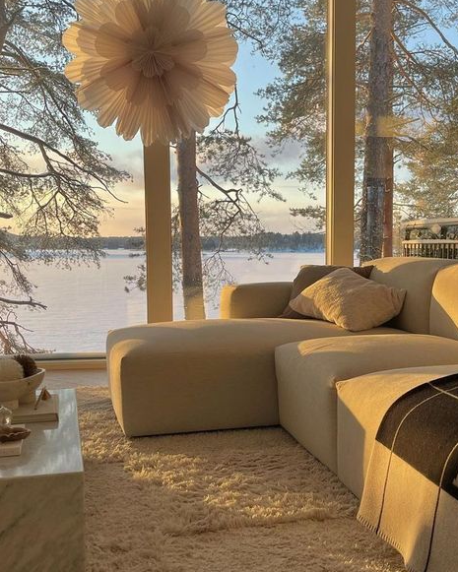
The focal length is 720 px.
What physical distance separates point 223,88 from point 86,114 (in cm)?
206

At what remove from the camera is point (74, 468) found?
1.73 meters

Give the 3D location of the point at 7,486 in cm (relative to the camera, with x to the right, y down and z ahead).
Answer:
(-50, 46, 167)

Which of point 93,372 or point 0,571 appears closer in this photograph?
point 0,571

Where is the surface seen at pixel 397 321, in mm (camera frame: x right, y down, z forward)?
(833, 176, 3527)

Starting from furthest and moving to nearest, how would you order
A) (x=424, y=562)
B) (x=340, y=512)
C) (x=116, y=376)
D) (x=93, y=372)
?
(x=93, y=372) → (x=116, y=376) → (x=340, y=512) → (x=424, y=562)

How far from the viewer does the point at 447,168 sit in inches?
207

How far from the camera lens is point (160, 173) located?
5.01 metres

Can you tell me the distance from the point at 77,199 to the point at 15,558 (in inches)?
143

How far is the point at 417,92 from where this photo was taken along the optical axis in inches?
206

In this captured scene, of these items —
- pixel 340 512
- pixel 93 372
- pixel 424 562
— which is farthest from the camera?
pixel 93 372

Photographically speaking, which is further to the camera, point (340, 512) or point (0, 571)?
point (340, 512)

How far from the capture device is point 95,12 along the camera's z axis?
9.81 feet

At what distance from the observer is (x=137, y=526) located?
80.6 inches

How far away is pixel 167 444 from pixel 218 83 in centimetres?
155

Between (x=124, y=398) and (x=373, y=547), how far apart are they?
4.45 ft

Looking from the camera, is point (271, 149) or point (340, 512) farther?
point (271, 149)

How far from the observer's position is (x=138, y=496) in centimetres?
228

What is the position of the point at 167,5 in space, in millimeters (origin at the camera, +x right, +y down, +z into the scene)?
(-243, -1130, 2980)

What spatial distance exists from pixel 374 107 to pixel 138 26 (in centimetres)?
261

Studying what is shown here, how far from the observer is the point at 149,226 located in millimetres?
5033

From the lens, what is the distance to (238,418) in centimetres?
303

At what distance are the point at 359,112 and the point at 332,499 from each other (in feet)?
11.9
